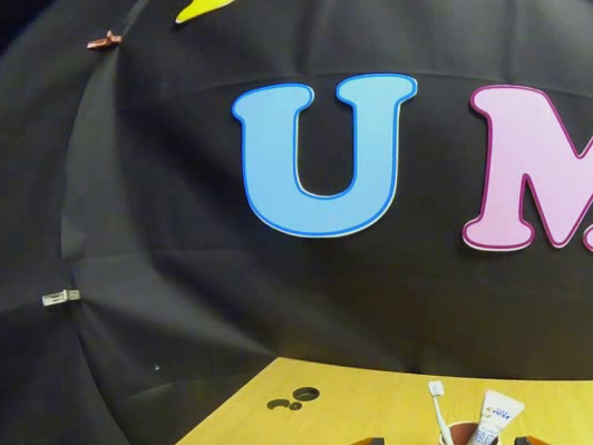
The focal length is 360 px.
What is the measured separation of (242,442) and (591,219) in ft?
2.35

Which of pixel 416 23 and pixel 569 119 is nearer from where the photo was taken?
pixel 569 119

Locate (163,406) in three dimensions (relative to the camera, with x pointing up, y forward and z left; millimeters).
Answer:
(-442, 713, 369)

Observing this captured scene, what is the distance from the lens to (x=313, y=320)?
28.03 inches

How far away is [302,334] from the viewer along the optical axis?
732 mm

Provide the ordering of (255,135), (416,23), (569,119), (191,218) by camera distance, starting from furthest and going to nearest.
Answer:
1. (191,218)
2. (255,135)
3. (416,23)
4. (569,119)

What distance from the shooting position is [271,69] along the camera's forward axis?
0.61 metres

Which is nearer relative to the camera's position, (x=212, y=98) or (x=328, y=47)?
(x=328, y=47)

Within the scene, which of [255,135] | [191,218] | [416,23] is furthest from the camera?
[191,218]

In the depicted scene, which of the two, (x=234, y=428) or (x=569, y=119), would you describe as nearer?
(x=569, y=119)

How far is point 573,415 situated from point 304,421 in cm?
48.5

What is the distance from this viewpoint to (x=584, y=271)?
44.6 cm

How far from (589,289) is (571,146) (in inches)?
11.48

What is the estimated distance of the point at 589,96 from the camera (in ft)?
1.33

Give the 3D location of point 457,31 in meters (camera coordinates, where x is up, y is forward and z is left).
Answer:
(0.377, 0.481, -0.216)

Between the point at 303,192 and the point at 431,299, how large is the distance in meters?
0.31

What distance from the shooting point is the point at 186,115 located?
2.279ft

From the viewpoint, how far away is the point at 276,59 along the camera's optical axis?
0.61 m

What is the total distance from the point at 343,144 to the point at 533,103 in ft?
1.03

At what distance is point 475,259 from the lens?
1.724ft

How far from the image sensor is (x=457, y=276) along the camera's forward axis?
1.788 feet

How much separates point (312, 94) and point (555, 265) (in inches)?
21.07

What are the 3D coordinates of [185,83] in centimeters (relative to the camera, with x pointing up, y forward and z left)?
(33.3, 69.1, 27.0)
